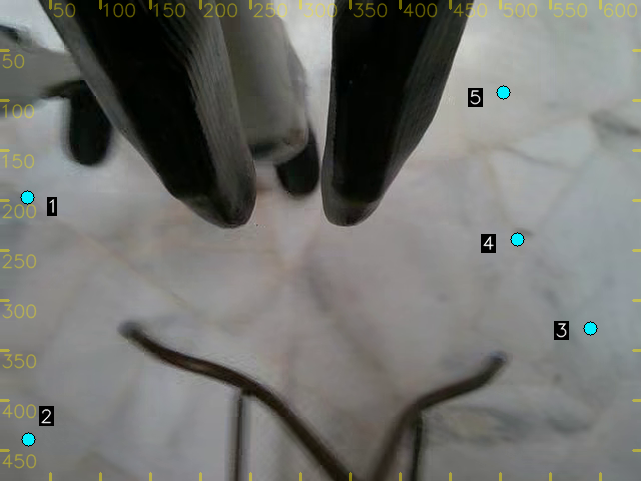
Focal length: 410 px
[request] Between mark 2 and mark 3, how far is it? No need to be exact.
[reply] Looks like 1173 mm.
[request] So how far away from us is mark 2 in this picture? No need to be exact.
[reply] 839 mm from the camera.
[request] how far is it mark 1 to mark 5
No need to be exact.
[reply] Looks like 787 mm.
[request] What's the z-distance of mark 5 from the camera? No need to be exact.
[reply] 672 mm, roughly.
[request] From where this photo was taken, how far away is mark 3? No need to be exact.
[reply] Looks like 820 mm.
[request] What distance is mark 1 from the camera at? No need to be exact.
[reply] It's about 639 mm away.
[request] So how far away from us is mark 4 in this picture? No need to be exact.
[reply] About 718 mm from the camera.
